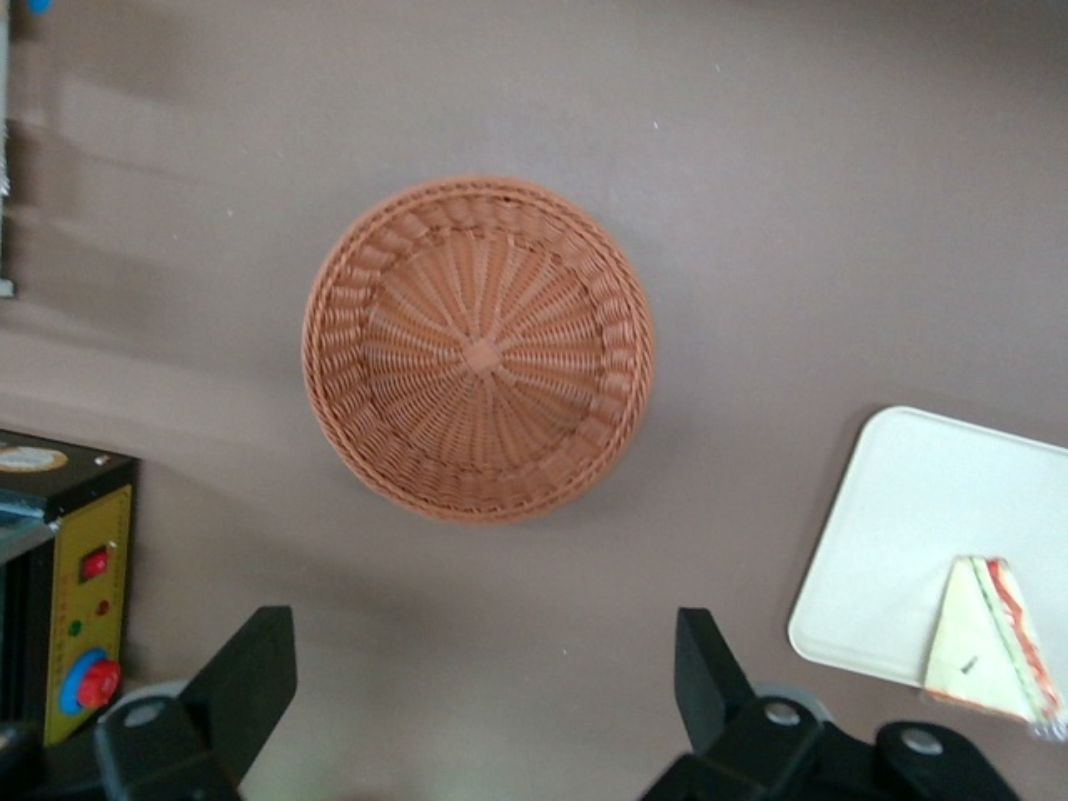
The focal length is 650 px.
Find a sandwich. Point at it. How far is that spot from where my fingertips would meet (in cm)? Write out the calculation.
Where the fingertips would meet: at (490, 616), depth ≈ 16.3 cm
Sandwich: at (995, 643), depth ≈ 57.3 cm
Ahead = object depth - fingertip depth = 57.3 - 16.3 = 41.0 cm
Right of the fingertips ≈ 41.9 cm
Down from the fingertips ≈ 15.6 cm
Straight-line distance = sqrt(ahead^2 + right^2 + down^2) = sqrt(41.0^2 + 41.9^2 + 15.6^2) = 60.7 cm
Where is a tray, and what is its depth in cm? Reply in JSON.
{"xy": [903, 534], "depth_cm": 61.8}
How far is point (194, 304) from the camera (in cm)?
59.5
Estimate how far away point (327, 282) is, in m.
0.531
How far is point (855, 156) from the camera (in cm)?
55.1
